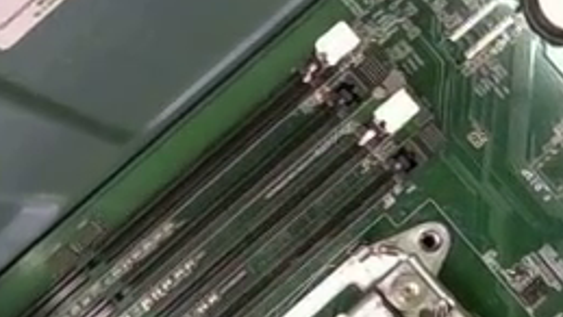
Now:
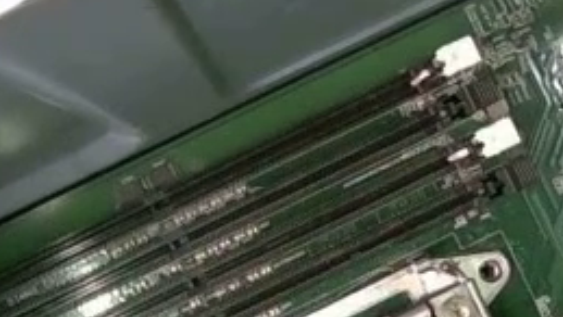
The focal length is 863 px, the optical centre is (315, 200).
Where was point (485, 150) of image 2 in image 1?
[388, 127]
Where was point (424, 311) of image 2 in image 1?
[375, 297]
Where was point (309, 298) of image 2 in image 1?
[262, 314]
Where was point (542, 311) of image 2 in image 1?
[491, 266]
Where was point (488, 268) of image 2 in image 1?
[428, 238]
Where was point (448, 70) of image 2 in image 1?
[332, 59]
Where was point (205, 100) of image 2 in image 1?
[105, 153]
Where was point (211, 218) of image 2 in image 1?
[147, 262]
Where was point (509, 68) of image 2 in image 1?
[396, 39]
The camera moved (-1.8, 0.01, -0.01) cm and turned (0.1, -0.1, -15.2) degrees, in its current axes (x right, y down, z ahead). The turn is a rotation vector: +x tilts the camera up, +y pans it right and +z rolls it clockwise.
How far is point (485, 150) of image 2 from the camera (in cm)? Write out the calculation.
Same point in image 1: (388, 127)
Lens distortion: small
Corrected for the turn = (388, 127) rotated by (-0.1, 0.1, 15.2) degrees = (406, 150)
Shift in x = 406 - 485 = -79 px
Pixels from centre = 406 - 315 = 91 px
Depth = (focal length * move right - pixels from centre * move ahead) / shift = (863 * (-1.8) - 91 * (-0.01)) / (-79) = (-1553.4 - (-0.91)) / (-79) = -1552.49 / (-79) = 19.7 cm
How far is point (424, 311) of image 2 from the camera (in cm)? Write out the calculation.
Same point in image 1: (375, 297)
Lens distortion: small
Corrected for the turn = (375, 297) rotated by (-0.1, 0.1, 15.2) degrees = (349, 311)
Shift in x = 349 - 424 = -75 px
Pixels from centre = 349 - 315 = 34 px
Depth = (focal length * move right - pixels from centre * move ahead) / shift = (863 * (-1.8) - 34 * (-0.01)) / (-75) = (-1553.4 - (-0.34)) / (-75) = -1553.06 / (-75) = 20.7 cm
